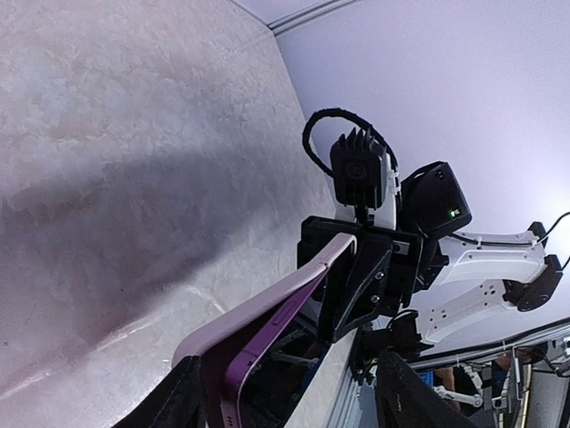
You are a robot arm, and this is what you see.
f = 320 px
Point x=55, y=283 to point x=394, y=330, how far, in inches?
23.5 inches
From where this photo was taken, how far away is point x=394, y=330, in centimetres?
58.4 centimetres
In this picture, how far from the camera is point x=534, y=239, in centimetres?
38.5 centimetres
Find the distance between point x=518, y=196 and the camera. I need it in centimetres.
61.8 centimetres
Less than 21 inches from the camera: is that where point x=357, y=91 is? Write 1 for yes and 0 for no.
0
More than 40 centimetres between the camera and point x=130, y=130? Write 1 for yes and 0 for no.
0
